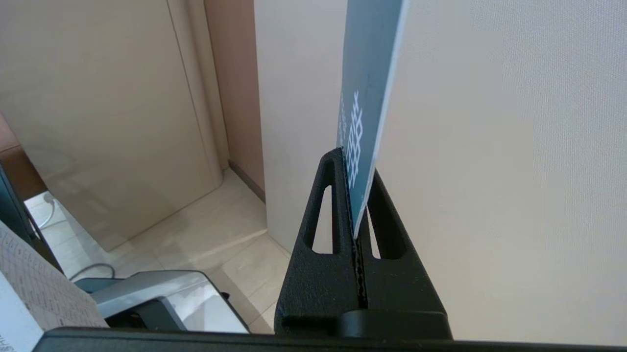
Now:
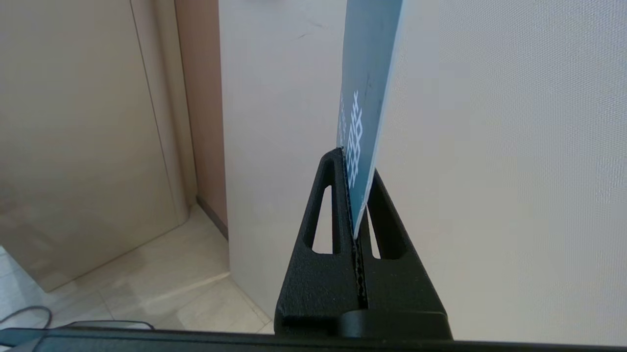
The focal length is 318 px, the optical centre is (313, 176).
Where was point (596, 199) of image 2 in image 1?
out of view
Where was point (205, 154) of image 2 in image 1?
[236, 118]
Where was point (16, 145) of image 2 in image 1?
[70, 116]
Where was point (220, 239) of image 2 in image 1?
[255, 200]
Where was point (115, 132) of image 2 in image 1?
[153, 100]
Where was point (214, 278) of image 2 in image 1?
[253, 235]
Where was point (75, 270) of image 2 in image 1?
[128, 232]
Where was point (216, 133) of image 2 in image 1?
[246, 95]
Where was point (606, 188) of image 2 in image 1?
out of view
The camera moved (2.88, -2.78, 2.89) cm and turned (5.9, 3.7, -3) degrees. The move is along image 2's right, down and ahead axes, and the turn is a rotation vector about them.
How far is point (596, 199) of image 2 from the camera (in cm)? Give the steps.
Same point in image 1: out of view, so can't triangulate
Estimated depth ≈ 23.6 cm
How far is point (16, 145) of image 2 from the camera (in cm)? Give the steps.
Same point in image 1: (70, 116)
Lens distortion: small
Without the rotation = (70, 116) rotated by (-5.9, -3.7, 3) degrees = (43, 134)
Shift in x = 43 - 16 = 27 px
Pixels from centre = 43 - 313 = -270 px
Depth = (focal length · move right - pixels from centre · move ahead) / shift = (318 · 2.88 - (-270) · 2.89) / 27 = (915.84 - (-780.3)) / 27 = 1696.14 / 27 = 62.8 cm
